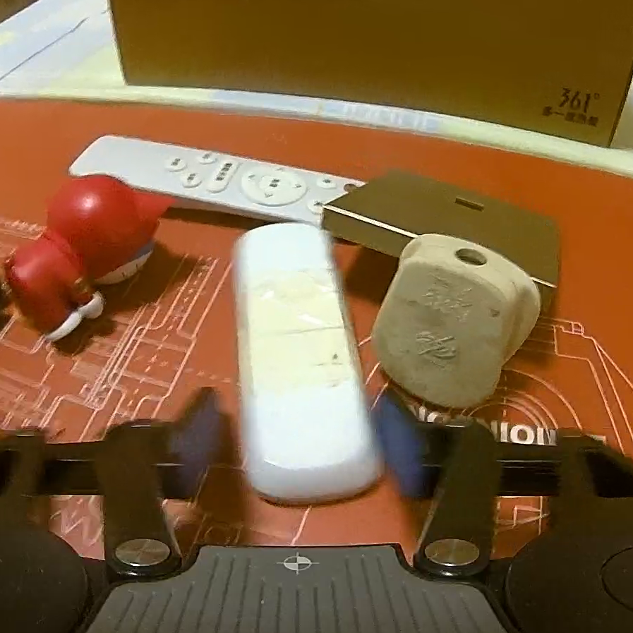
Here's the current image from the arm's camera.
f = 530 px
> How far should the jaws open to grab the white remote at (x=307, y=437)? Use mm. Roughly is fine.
About 37 millimeters across.
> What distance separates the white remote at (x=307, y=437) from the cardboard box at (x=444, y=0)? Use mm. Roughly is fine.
Close to 234 millimeters.
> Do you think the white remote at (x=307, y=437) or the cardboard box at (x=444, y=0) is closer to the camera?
The white remote is closer to the camera.
